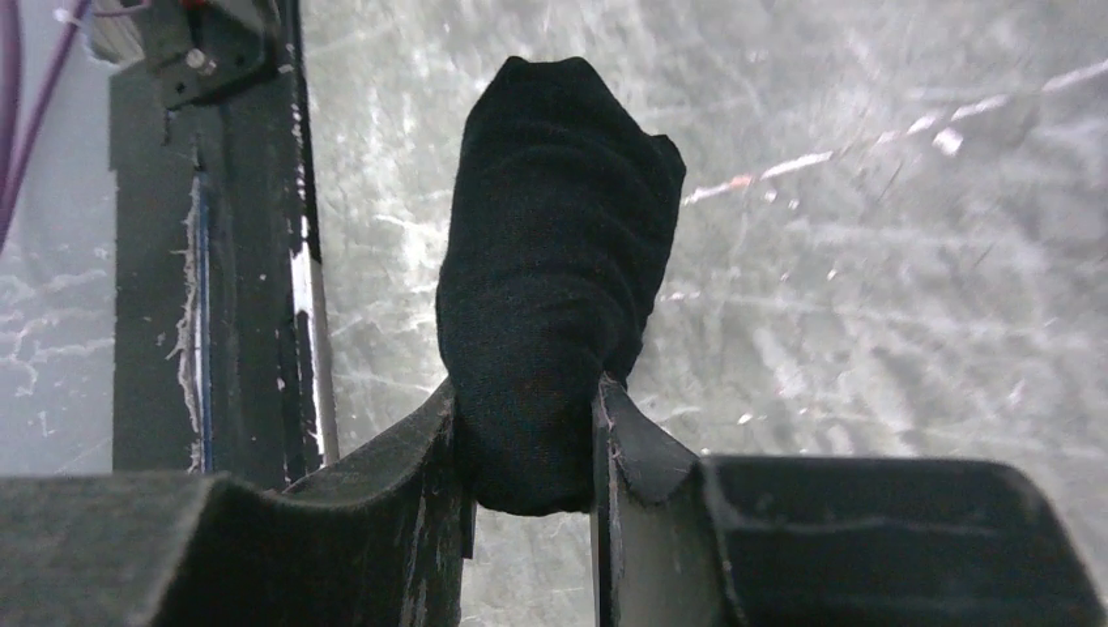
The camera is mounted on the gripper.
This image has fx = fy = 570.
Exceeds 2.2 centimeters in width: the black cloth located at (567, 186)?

Yes.

